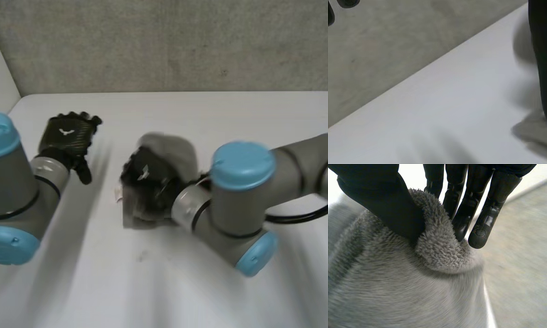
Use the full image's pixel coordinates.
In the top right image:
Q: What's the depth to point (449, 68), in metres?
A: 0.609 m
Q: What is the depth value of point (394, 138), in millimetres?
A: 483 mm
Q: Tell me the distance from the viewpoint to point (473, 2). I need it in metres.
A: 0.680 m
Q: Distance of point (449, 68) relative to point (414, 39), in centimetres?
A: 11.4 cm
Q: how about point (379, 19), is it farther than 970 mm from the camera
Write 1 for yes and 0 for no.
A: 0
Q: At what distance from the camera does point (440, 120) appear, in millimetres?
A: 471 mm
